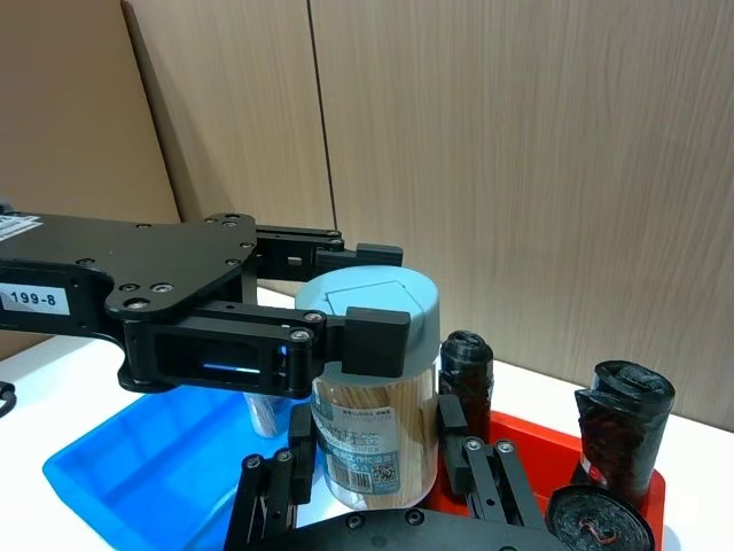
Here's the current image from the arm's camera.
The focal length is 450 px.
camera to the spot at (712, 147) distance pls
370 mm.
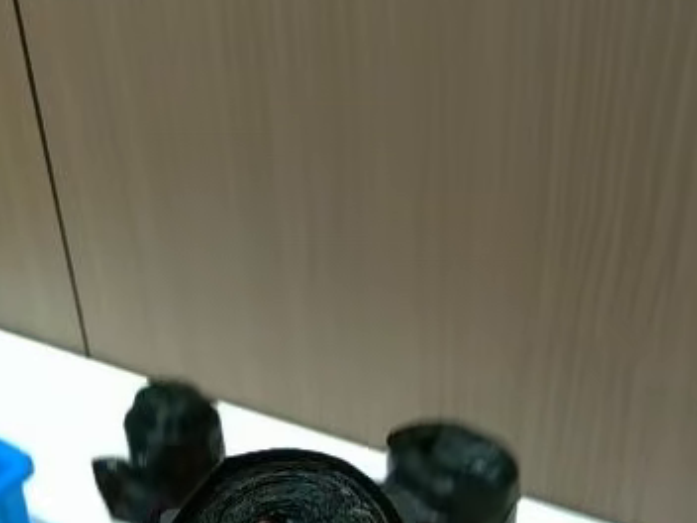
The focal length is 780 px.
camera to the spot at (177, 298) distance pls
580 mm.
